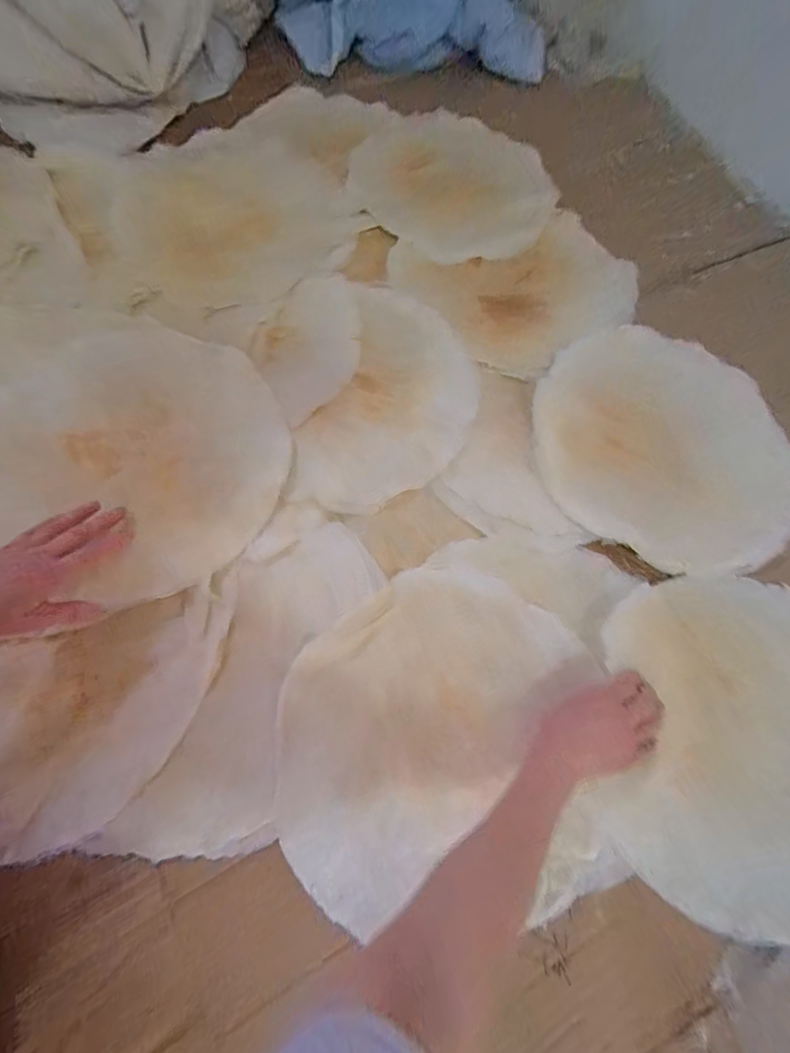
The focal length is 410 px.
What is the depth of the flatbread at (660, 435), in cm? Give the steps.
Edge pixels: (535, 449), (789, 449)
Real size ≈ 32.1 cm
Size in the image = 789 - 535 = 254 px
Depth = focal length * real size / size in the image = 410 * 32.1 / 254 = 51.8 cm
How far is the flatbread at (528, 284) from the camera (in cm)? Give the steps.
Edge pixels: (424, 303), (632, 262)
Real size ≈ 30.2 cm
Size in the image = sqrt((632 - 424)^2 + (303 - 262)^2) = 212 px
Depth = focal length * real size / size in the image = 410 * 30.2 / 212 = 58.4 cm
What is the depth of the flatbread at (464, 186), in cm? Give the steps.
Edge pixels: (347, 186), (555, 186)
Real size ≈ 32.8 cm
Size in the image = 555 - 347 = 208 px
Depth = focal length * real size / size in the image = 410 * 32.8 / 208 = 64.7 cm
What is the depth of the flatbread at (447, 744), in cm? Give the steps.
Edge pixels: (552, 614), (306, 890)
Real size ≈ 39.6 cm
Size in the image = sqrt((552 - 306)^2 + (890 - 614)^2) = 370 px
Depth = focal length * real size / size in the image = 410 * 39.6 / 370 = 43.9 cm
